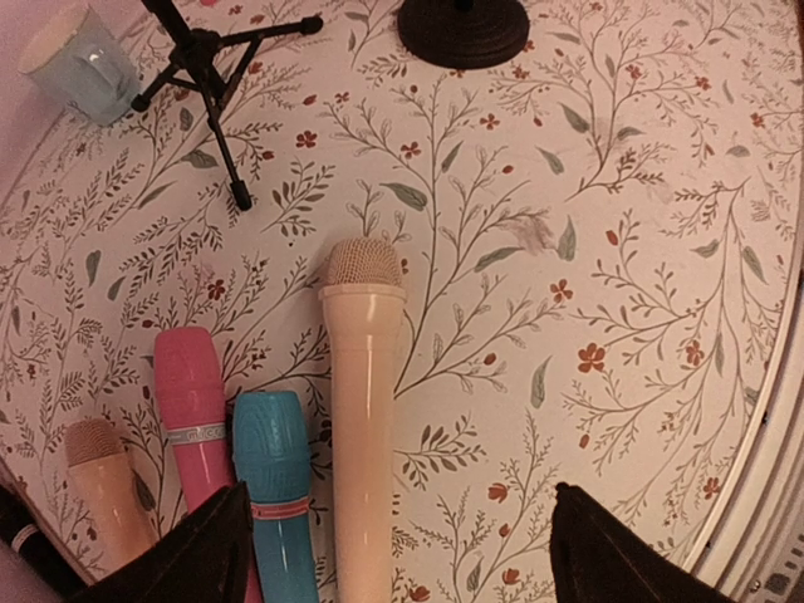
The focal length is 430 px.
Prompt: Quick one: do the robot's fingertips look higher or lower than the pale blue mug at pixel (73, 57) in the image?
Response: Lower.

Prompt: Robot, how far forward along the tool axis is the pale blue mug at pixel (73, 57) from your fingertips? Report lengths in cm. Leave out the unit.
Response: 23.4

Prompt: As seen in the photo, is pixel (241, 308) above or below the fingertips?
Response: Above.

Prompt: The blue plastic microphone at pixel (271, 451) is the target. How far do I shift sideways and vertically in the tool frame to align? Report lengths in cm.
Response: 6.7 left, 7.7 down

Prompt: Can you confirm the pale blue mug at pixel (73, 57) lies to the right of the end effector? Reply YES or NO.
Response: NO.

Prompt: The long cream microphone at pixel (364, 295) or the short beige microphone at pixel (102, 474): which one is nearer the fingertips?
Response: long cream microphone

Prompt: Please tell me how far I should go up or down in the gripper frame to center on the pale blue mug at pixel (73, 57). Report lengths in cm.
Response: 15.8 up

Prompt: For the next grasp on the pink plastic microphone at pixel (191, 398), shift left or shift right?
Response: left

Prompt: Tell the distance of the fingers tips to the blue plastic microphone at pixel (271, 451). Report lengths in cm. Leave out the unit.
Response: 13.7

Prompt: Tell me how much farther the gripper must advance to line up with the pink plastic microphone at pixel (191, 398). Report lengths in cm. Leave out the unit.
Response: 11.3

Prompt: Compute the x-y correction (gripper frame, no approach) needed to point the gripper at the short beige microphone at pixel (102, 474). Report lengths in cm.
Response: 19.2 left, 11.0 down

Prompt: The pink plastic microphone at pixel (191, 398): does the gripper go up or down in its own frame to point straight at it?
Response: down

